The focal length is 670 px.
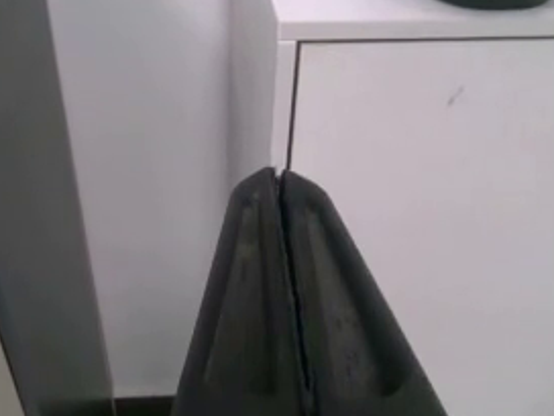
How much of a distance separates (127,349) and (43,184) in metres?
0.40

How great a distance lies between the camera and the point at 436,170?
1.385ft

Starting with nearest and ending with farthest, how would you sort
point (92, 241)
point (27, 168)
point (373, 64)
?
point (373, 64) → point (27, 168) → point (92, 241)

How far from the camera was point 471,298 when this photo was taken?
50.1 centimetres

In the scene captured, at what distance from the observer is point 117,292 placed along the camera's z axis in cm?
84.9

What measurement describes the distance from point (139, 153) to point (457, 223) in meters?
0.39

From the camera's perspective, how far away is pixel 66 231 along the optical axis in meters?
0.67

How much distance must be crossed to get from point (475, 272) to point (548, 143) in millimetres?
109

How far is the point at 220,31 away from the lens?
2.106 ft

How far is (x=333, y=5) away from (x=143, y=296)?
58.2cm

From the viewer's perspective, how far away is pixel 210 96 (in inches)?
27.06

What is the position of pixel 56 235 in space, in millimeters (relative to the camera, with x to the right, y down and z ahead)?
(-210, 26, 616)

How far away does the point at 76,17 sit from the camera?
0.61 metres

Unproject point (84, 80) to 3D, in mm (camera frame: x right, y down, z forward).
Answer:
(-194, -127, 656)

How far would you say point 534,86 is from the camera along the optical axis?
0.39 meters

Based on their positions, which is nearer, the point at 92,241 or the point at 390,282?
the point at 390,282

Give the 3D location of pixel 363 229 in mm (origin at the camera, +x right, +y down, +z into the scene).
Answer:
(56, 14, 445)

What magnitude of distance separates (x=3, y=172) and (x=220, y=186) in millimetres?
328

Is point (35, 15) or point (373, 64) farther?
point (35, 15)

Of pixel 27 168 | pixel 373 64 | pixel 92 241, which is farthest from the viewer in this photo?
pixel 92 241

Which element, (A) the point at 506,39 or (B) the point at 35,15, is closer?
(A) the point at 506,39

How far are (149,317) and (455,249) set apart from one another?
1.708 feet

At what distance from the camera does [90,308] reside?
2.565 ft
